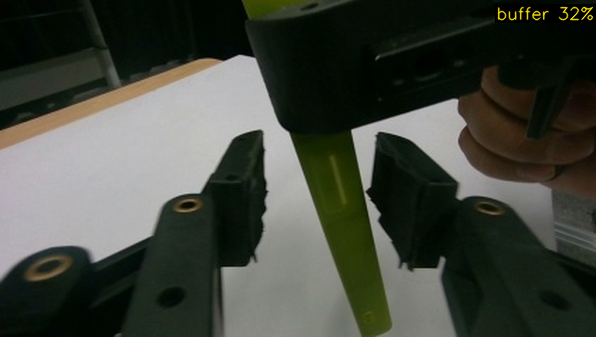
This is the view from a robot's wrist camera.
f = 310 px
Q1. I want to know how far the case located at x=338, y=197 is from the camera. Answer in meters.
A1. 0.091 meters

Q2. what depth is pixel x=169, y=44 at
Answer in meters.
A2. 2.303 meters

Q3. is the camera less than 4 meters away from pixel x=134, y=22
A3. yes

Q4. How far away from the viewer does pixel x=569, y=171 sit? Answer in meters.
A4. 0.137 meters

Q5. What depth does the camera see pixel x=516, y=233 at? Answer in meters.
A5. 0.066 meters

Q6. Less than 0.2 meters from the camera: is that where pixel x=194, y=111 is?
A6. no

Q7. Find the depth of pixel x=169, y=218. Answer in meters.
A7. 0.069 meters

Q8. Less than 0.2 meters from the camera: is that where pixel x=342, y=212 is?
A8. yes

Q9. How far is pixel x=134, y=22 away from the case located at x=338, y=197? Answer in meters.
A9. 2.448 meters

